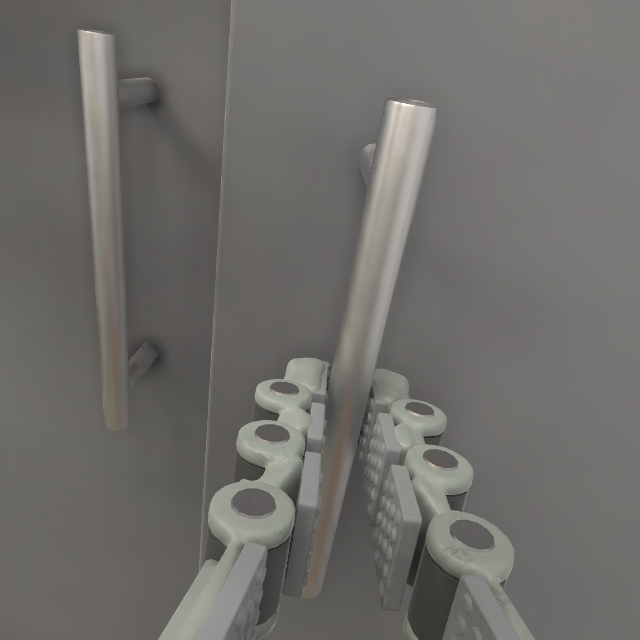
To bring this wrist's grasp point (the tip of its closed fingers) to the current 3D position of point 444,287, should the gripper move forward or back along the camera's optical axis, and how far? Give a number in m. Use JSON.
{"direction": "forward", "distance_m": 0.027}

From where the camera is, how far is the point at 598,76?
5.60 inches

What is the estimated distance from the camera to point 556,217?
0.531ft

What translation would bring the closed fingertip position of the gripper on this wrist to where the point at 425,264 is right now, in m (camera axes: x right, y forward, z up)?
(0.028, 0.022, 0.048)

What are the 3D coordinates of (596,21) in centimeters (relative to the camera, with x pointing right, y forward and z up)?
(7.4, 13.6, 8.0)

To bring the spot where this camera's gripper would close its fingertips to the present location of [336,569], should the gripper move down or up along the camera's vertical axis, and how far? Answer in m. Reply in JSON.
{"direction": "down", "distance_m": 0.091}

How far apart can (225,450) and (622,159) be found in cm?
17.3

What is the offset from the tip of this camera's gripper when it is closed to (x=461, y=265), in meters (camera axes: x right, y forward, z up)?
(0.040, 0.023, 0.048)

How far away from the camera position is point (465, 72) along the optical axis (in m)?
0.141

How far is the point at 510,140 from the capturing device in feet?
0.493

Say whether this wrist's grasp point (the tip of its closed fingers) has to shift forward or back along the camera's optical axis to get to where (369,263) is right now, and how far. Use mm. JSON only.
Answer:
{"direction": "back", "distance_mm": 25}

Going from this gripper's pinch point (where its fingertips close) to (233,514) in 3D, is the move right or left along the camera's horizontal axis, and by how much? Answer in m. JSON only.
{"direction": "left", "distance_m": 0.021}

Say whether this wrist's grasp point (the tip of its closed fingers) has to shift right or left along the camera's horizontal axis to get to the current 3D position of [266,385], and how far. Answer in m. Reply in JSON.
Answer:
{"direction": "left", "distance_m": 0.021}

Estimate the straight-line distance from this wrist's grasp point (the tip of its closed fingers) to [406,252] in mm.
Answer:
60

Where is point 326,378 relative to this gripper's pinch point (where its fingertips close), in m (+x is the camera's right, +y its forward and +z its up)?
(-0.005, 0.001, 0.013)

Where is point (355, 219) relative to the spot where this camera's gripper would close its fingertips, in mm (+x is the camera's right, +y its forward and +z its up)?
(4, 14, 62)

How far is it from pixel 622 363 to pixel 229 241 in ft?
0.494

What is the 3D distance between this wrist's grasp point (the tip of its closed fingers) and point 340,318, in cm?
4.4

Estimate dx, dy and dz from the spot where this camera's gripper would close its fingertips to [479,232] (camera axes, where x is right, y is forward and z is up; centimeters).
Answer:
(4.5, 1.7, 5.8)

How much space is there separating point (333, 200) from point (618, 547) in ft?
0.712
